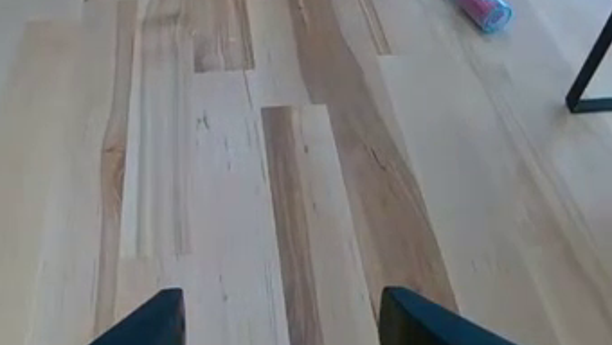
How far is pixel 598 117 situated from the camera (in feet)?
1.338

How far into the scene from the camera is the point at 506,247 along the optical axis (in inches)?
13.09

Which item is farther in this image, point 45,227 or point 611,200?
point 611,200

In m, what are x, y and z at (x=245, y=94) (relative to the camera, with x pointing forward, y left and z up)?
(0.402, 0.043, 0.053)

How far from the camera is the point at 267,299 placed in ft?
0.979

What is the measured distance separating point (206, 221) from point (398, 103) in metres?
0.159

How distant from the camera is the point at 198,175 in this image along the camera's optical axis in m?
0.351

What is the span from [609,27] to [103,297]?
1.068 feet

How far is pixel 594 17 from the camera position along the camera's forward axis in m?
0.483

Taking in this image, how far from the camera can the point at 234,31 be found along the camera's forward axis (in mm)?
447

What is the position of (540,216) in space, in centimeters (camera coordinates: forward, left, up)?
(34.9, -13.2, -2.6)

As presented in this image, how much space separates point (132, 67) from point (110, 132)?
0.066m

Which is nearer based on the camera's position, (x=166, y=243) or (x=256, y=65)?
(x=166, y=243)

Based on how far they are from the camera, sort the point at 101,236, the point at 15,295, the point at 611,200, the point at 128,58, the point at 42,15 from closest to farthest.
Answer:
1. the point at 15,295
2. the point at 101,236
3. the point at 611,200
4. the point at 128,58
5. the point at 42,15

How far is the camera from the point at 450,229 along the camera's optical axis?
338 millimetres

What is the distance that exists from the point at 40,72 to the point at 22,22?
68 millimetres

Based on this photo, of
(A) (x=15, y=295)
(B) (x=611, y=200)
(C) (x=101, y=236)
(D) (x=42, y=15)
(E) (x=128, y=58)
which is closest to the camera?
(A) (x=15, y=295)

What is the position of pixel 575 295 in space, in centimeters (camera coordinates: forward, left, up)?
(31.5, -13.8, -6.4)

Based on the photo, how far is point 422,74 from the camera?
42.6cm

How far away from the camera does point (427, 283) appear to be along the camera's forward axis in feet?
1.028

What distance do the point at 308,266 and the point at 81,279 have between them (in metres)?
0.122

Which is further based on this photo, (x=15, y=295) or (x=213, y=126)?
(x=213, y=126)

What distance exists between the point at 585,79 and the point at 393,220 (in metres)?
0.160
